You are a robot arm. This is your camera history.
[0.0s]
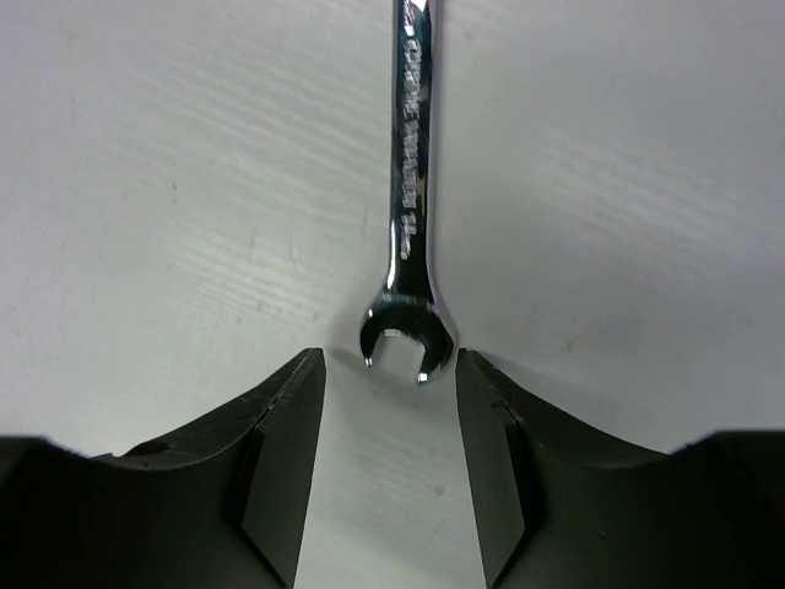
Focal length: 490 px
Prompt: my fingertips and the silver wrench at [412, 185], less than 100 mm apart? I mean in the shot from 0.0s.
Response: yep

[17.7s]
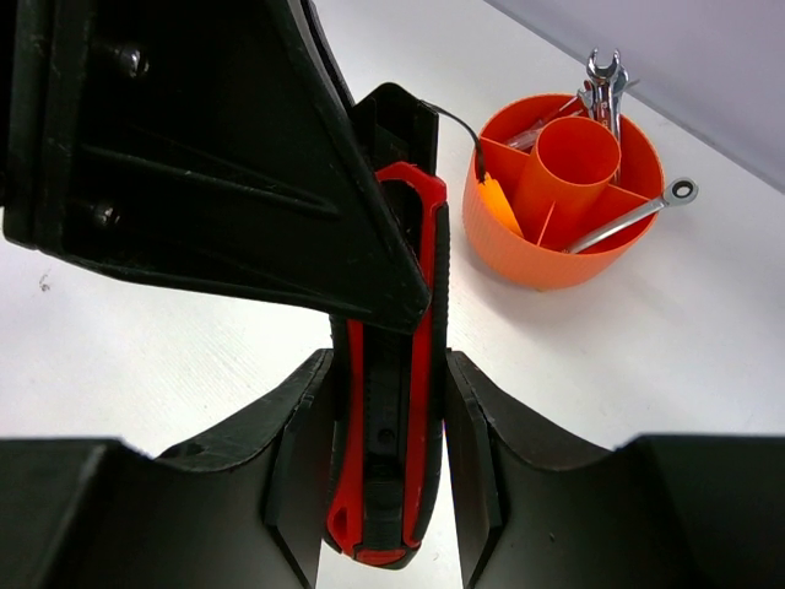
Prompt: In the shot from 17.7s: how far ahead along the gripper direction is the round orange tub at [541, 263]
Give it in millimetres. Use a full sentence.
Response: The approach-axis offset between the TCP and the round orange tub at [541, 263] is 179 mm.

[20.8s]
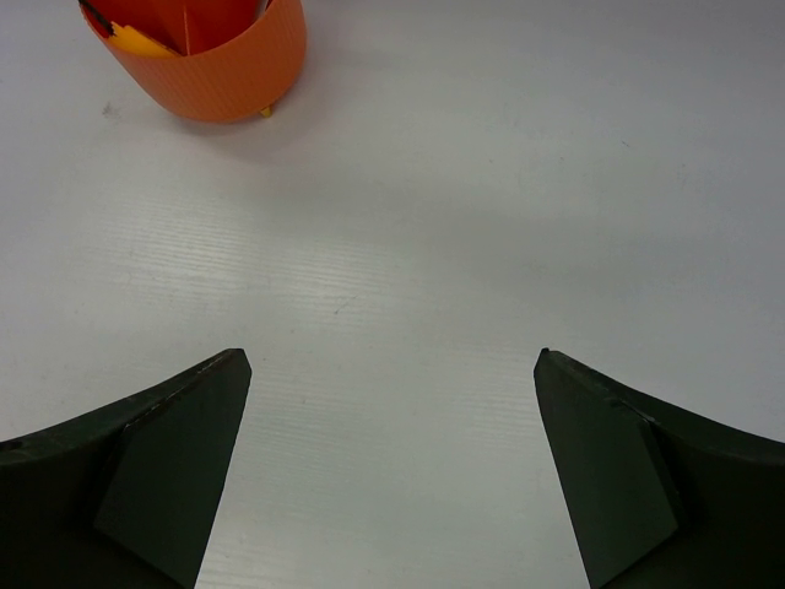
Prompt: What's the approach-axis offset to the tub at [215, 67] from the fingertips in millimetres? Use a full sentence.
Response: Looking down the gripper's axis, the fingertips are behind the tub at [215, 67] by 250 mm.

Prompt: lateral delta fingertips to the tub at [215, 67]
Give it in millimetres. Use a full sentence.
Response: The left-right offset of the tub at [215, 67] with respect to the end effector is 121 mm left.

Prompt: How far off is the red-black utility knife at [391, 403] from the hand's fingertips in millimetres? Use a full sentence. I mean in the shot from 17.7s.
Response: From the end effector fingertips to the red-black utility knife at [391, 403] it is 15 mm.

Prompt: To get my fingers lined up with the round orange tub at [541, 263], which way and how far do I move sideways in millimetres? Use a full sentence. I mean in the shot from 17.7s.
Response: Centering the tool tip on the round orange tub at [541, 263] calls for a sideways translation of 116 mm right.

